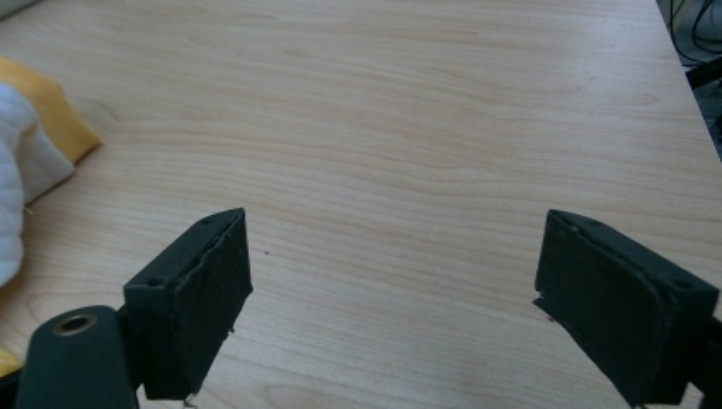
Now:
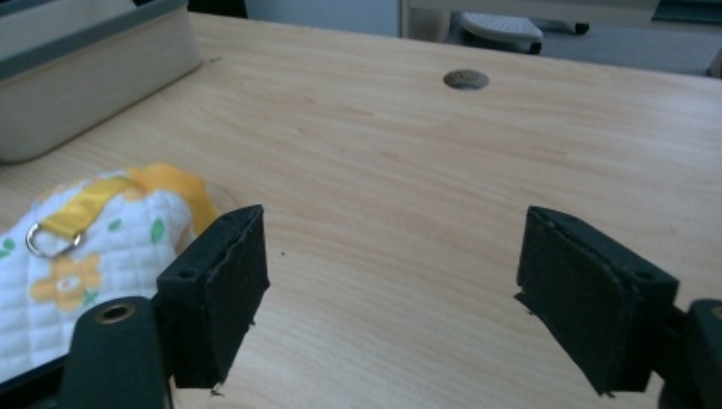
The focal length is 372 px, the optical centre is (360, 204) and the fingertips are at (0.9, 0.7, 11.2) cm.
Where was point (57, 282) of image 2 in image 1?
out of view
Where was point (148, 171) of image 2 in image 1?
out of view
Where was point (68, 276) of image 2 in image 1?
out of view
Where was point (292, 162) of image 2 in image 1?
[180, 69]
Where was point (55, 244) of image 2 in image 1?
out of view
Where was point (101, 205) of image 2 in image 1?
out of view
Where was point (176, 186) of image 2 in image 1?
[10, 78]
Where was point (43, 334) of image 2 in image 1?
out of view
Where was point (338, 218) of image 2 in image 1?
[234, 116]
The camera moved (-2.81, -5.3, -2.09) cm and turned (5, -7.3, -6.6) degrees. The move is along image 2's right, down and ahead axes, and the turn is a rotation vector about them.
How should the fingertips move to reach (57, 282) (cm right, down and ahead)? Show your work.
In image 1: out of view, so can't triangulate
Estimated depth: about 17.9 cm
Right of the camera: about -14.8 cm
Down from the camera: about 3.8 cm
Offset = (right, down, depth) - fingertips = (-14.8, 3.8, 17.9) - (0.9, 0.7, 11.2) = (-15.7, 3.1, 6.7) cm
Is that point where the fingertips would close? no
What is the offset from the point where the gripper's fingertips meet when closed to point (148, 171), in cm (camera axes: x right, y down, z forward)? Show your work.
In image 1: out of view, so can't triangulate
Estimated depth: about 23.7 cm
Right of the camera = (x - centre x) * depth / focal length = (148 - 360) * 23.7 / 372 = -13.5 cm
Down from the camera = (y - centre y) * depth / focal length = (171 - 204) * 23.7 / 372 = -2.1 cm
Offset = (right, down, depth) - fingertips = (-13.5, -2.1, 23.7) - (0.9, 0.7, 11.2) = (-14.4, -2.8, 12.5) cm
Is that point where the fingertips would close? no
